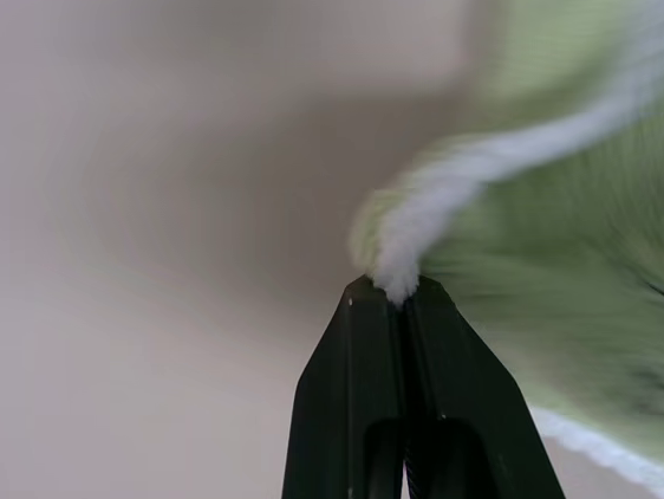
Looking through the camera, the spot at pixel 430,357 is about 3 inches away.
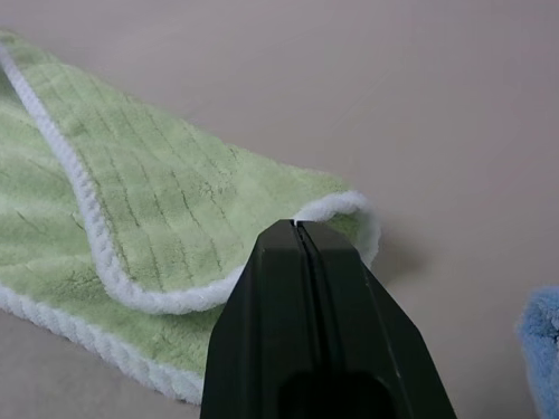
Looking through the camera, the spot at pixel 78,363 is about 6 inches away.
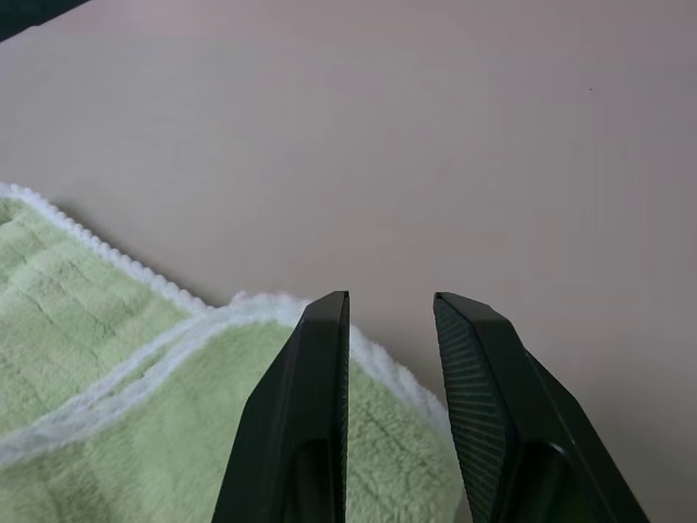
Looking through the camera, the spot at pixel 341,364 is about 3 inches away.
